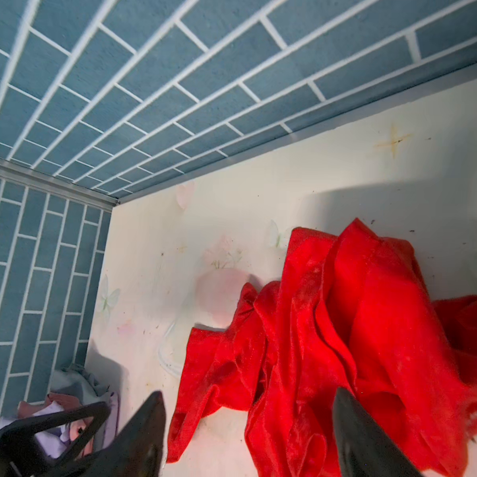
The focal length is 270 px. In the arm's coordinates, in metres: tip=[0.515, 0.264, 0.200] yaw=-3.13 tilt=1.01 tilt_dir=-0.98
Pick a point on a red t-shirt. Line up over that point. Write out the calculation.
Red t-shirt: at (352, 330)
Where the gripper would land: (355, 373)
Offset right in the picture ≈ 0.003 m
Offset up in the picture ≈ 0.025 m
Picture right, in the arm's axes = (cos(yaw), sin(yaw)) = (cos(-3.13), sin(-3.13)) = (-1.000, -0.012)
Picture up, in the arm's axes = (-sin(yaw), cos(yaw)) = (0.012, -1.000)
Move = offset right * picture right + offset up * picture up = 0.003 * (-1.000, -0.012) + 0.025 * (0.012, -1.000) = (-0.003, -0.025) m
Goal = tip + move = (0.515, 0.264) + (-0.003, -0.025) = (0.512, 0.239) m
Length of the move = sqrt((-0.003)^2 + (-0.025)^2) = 0.025 m
Lined up before moving (within 0.02 m)? 0.025 >= 0.02, so no
